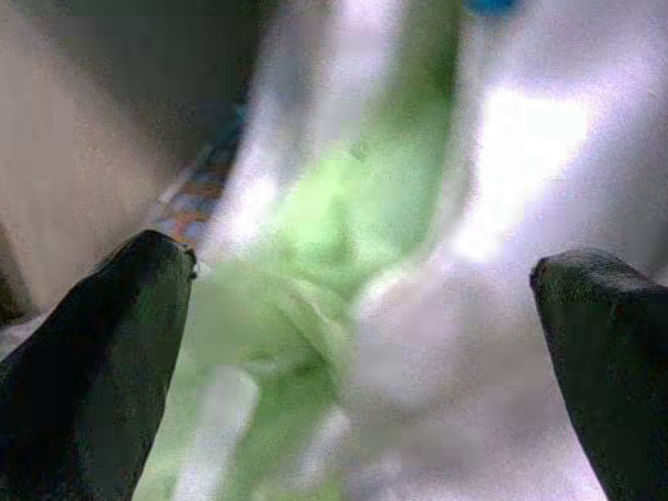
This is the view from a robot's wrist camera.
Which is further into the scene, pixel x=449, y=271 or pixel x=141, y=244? pixel x=449, y=271
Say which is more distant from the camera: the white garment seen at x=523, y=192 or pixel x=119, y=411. white garment seen at x=523, y=192
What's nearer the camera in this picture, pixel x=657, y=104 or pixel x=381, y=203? pixel x=657, y=104
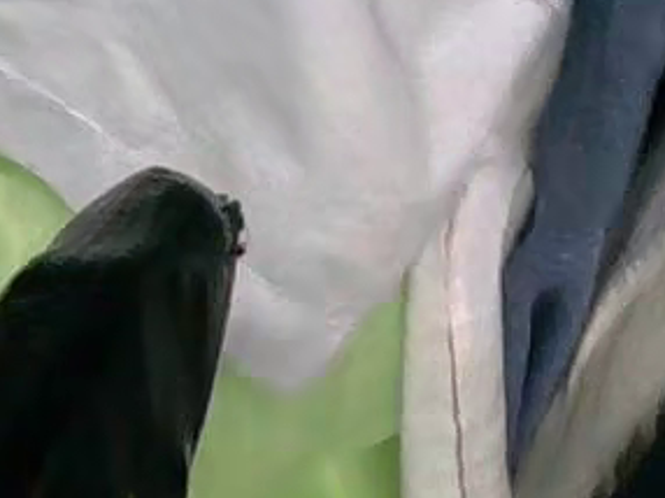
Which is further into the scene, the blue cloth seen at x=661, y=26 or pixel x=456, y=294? pixel x=456, y=294
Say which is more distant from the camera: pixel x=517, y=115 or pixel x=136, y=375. pixel x=517, y=115
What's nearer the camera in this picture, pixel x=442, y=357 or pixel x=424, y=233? pixel x=424, y=233
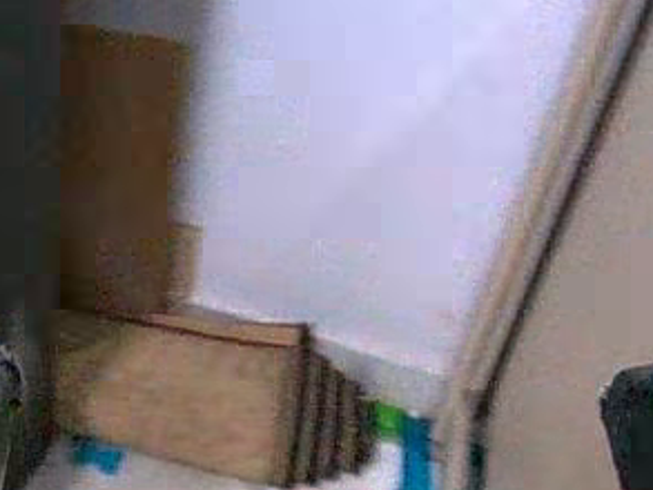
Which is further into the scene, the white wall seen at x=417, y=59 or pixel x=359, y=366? pixel x=359, y=366
